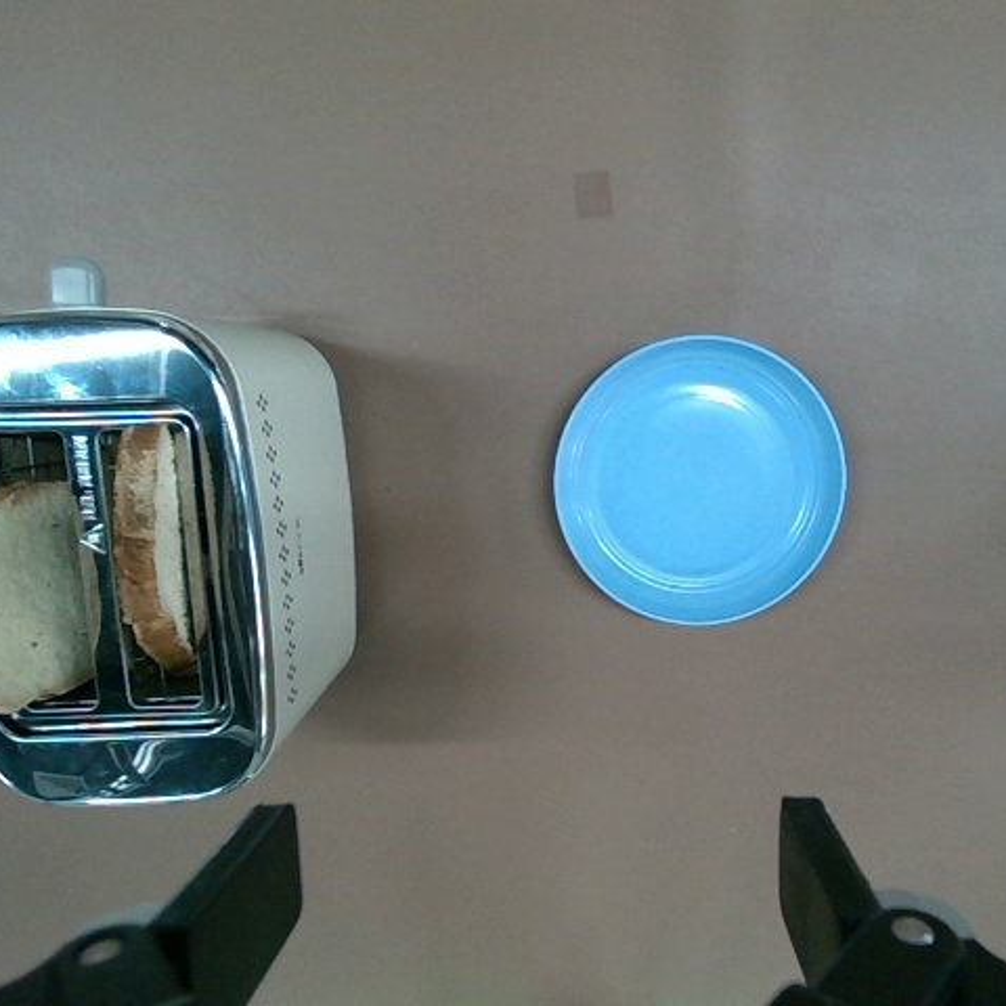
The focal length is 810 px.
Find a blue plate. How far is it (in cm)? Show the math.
Location: (698, 480)
Opposite edges: (554, 479), (845, 479)
Apparent size = 845 - 554 = 291 px
Real size: about 20.0 cm
Depth = focal length * real size / apparent size = 810 * 20.0 / 291 = 55.7 cm
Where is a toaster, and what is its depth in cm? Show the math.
Location: (32, 397)
Opposite edges: (119, 308), (170, 800)
Apparent size = sqrt((170 - 119)^2 + (800 - 308)^2) = 495 px
Real size: about 24.6 cm
Depth = focal length * real size / apparent size = 810 * 24.6 / 495 = 40.3 cm
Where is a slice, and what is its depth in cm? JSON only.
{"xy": [9, 602], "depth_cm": 37.1}
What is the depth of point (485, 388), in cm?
55.9
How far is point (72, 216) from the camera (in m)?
0.53
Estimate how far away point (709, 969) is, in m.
0.64
